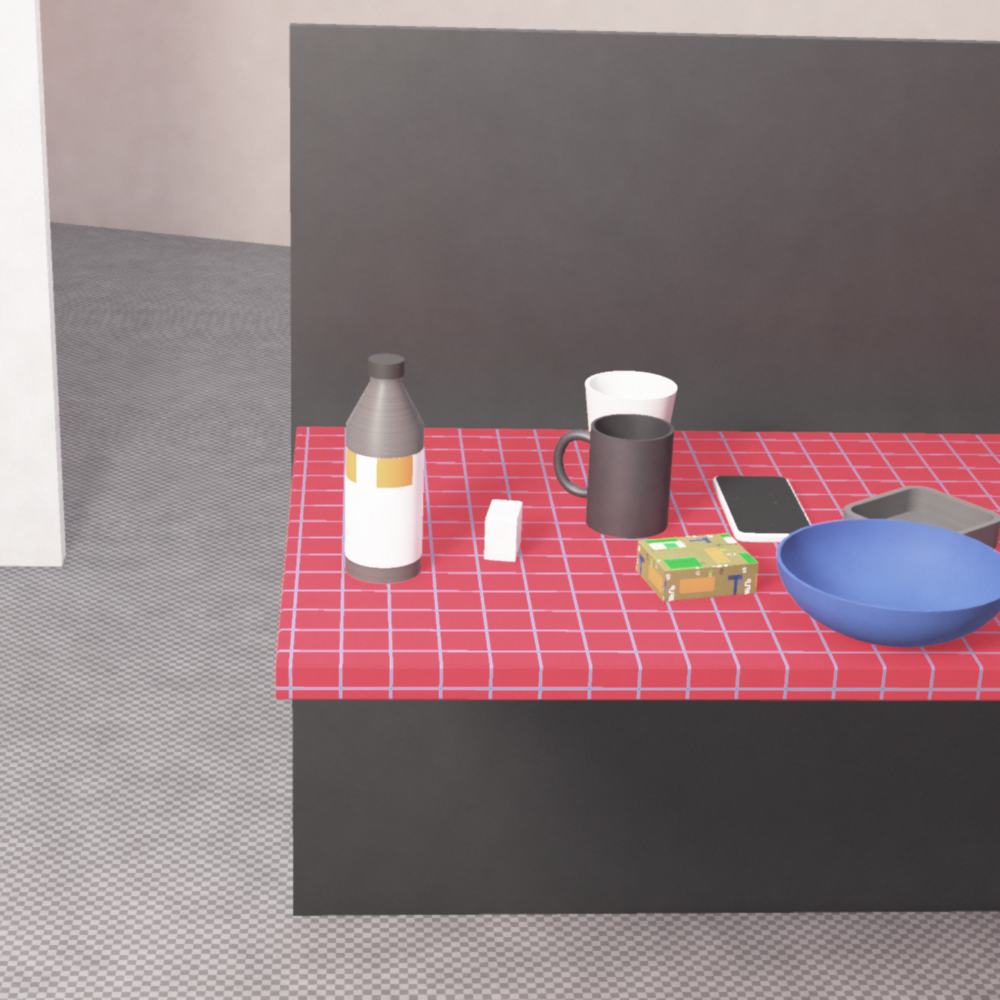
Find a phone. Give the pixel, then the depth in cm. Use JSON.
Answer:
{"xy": [760, 507], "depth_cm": 187.0}

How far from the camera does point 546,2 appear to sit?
4985 millimetres

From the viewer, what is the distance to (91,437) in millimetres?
3945

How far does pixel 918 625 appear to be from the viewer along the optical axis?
61.21 inches

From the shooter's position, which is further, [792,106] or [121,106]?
[121,106]

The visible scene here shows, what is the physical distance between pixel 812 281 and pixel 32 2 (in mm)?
1431

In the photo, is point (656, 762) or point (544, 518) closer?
point (544, 518)

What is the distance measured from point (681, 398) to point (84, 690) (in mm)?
1156

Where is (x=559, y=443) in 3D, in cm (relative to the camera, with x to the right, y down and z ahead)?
(5.4, -5.1, 183.9)

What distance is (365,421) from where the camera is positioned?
165.6 cm

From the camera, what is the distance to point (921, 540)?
171.7cm

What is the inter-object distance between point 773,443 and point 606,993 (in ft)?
2.212

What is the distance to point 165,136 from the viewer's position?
5.374 meters

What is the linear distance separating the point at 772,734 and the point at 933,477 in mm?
492

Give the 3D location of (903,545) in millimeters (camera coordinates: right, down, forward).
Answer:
(344, 39, 1721)

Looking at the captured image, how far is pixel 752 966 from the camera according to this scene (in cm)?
234.5

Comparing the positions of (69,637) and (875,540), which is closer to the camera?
(875,540)

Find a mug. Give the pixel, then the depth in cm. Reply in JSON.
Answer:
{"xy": [623, 474], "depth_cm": 178.8}

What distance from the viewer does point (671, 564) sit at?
66.27 inches
